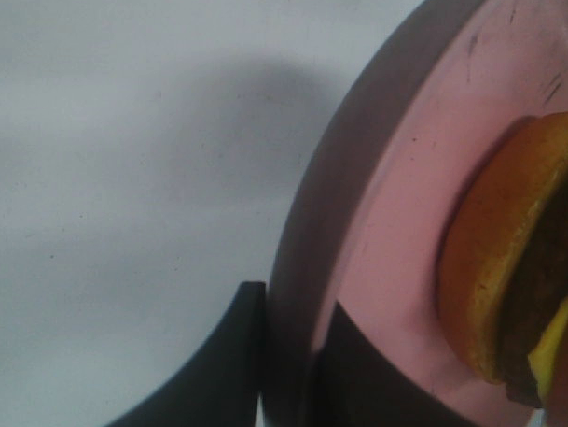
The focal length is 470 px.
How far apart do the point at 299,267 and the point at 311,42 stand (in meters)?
0.242

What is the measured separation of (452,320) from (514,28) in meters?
0.086

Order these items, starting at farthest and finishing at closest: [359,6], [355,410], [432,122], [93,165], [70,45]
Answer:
[359,6]
[93,165]
[70,45]
[432,122]
[355,410]

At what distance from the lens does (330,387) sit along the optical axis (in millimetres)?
74

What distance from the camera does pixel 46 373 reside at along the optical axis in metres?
0.255

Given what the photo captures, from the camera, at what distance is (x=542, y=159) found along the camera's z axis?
0.138m

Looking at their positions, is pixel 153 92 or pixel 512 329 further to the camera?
pixel 153 92

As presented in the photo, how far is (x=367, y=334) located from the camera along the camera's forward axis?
13.2 centimetres

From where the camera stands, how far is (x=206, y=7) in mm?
241

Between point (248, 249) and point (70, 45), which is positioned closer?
point (70, 45)

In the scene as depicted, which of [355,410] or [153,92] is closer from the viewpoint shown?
[355,410]

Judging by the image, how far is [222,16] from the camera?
24.8 cm

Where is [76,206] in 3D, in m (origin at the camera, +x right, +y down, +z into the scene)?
(-0.103, -0.004, 0.233)

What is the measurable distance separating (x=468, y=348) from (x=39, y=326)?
20.7 cm

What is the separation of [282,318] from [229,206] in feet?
0.704

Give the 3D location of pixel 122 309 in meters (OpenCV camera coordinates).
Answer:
(-0.093, 0.055, 0.273)

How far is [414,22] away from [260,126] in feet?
0.682

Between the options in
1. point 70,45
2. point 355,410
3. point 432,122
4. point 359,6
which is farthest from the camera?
point 359,6

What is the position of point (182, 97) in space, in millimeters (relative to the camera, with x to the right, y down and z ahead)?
(-55, -62, 249)

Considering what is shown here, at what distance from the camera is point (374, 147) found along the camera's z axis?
0.078m

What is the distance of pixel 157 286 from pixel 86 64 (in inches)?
5.25

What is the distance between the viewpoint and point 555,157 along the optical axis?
0.136m

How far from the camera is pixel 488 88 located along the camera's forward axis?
0.134m
